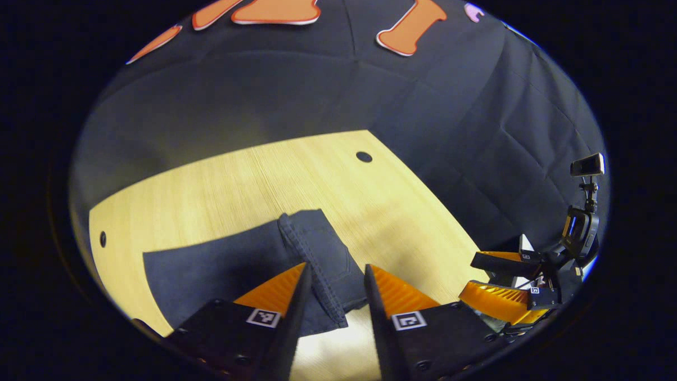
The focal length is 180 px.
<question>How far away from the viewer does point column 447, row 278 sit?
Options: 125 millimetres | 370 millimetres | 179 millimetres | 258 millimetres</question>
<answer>370 millimetres</answer>
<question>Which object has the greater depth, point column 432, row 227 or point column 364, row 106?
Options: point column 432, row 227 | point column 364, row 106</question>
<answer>point column 364, row 106</answer>
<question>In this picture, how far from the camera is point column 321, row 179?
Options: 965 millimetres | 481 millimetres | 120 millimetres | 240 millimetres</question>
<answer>481 millimetres</answer>
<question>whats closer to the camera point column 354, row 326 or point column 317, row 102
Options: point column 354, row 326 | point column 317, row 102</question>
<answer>point column 354, row 326</answer>
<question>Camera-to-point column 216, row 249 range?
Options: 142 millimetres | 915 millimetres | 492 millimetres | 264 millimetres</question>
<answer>264 millimetres</answer>
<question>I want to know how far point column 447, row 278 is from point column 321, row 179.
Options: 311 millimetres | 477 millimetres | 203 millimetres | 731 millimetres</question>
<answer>477 millimetres</answer>
